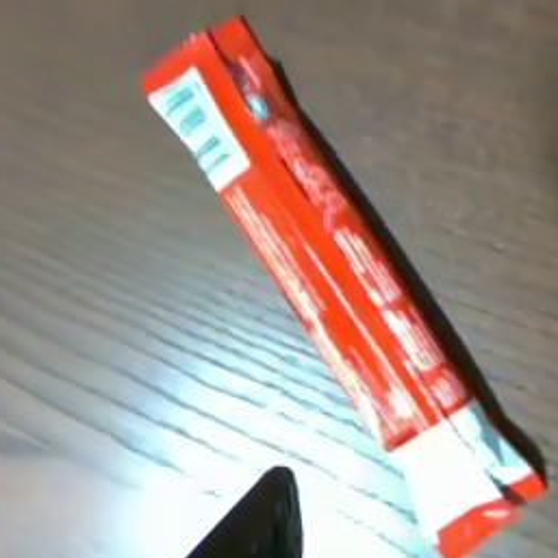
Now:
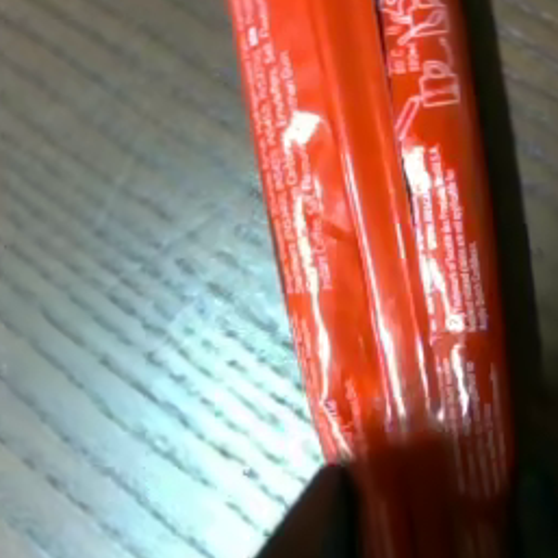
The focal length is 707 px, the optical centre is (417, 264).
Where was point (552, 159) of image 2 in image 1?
[399, 194]
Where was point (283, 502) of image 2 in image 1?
[308, 403]
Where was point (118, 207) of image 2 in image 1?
[187, 269]
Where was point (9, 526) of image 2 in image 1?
[156, 464]
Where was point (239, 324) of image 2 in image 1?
[264, 314]
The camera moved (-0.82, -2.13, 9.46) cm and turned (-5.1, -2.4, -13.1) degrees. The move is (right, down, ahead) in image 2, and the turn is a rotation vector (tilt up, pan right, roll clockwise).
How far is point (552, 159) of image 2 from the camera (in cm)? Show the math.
Same point in image 1: (399, 194)
Lens distortion: small
With the camera's turn undone = (399, 194) rotated by (5.1, 2.4, 13.1) degrees = (452, 131)
Parallax in x = 452 - 552 = -100 px
Pixels from centre = 452 - 417 = 35 px
Depth = (focal length * move right - pixels from centre * move ahead) / parallax = (707 * (-0.82) - 35 * 9.46) / (-100) = (-579.74 - 331.1) / (-100) = -910.84 / (-100) = 9.1 cm
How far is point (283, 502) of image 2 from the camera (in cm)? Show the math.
Same point in image 1: (308, 403)
Lens distortion: small
With the camera's turn undone = (308, 403) rotated by (5.1, 2.4, 13.1) degrees = (318, 314)
Parallax in y = 314 - 502 = -188 px
Pixels from centre = 314 - 264 = 50 px
Depth = (focal length * move down - pixels from centre * move ahead) / parallax = (707 * (-2.13) - 50 * 9.46) / (-188) = (-1505.91 - 473) / (-188) = -1978.91 / (-188) = 10.5 cm
